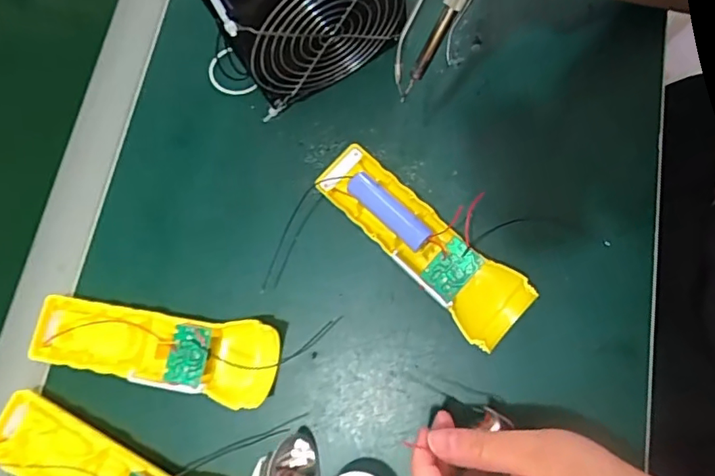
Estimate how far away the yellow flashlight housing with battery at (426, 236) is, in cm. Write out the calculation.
Endpoints: (341, 153), (513, 326)
Actual size: about 16.7 cm
Size in the image = sqrt((513 - 341)^2 + (326 - 153)^2) = 244 px
Focal length: about 520 px
Distance from the camera = focal length * actual size / size in the image = 520 * 16.7 / 244 = 35.6 cm
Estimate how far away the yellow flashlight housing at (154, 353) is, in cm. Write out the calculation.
Endpoints: (39, 314), (277, 373)
Actual size: about 16.2 cm
Size in the image = sqrt((277 - 39)^2 + (373 - 314)^2) = 245 px
Distance from the camera = focal length * actual size / size in the image = 520 * 16.2 / 245 = 34.4 cm
